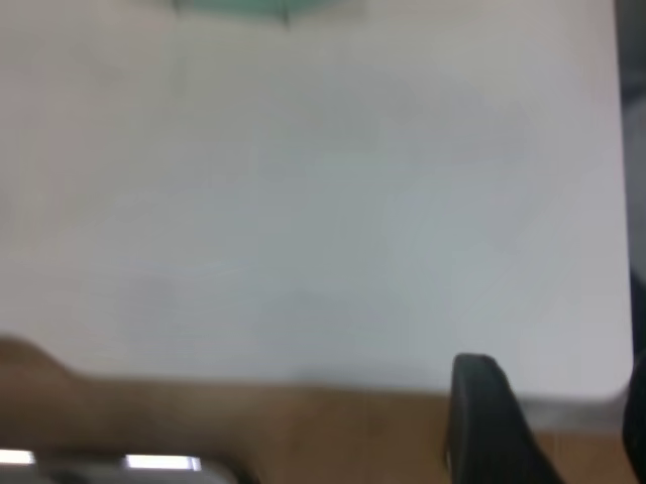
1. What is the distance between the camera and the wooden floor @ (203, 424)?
Approximately 41.9 cm.
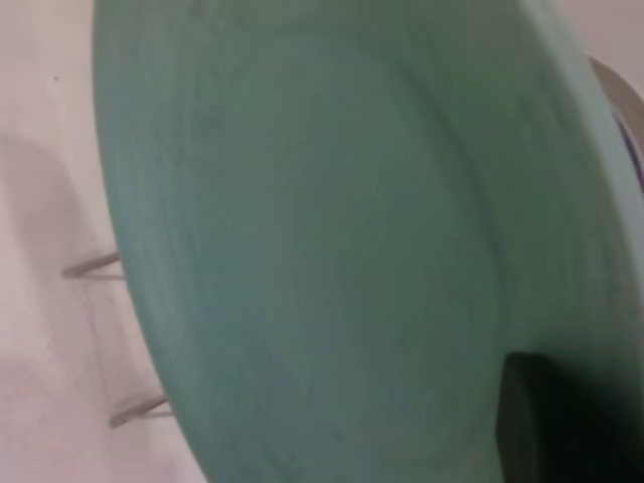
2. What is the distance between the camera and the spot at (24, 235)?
Approximately 32.1 cm.
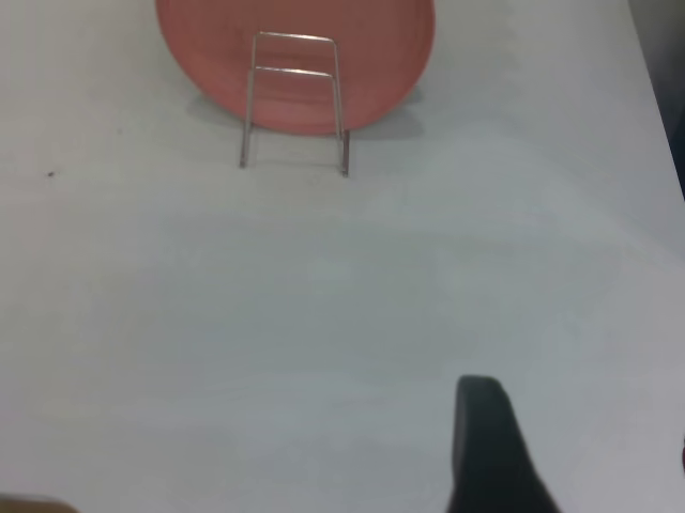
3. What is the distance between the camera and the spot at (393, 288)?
Approximately 48.1 cm.
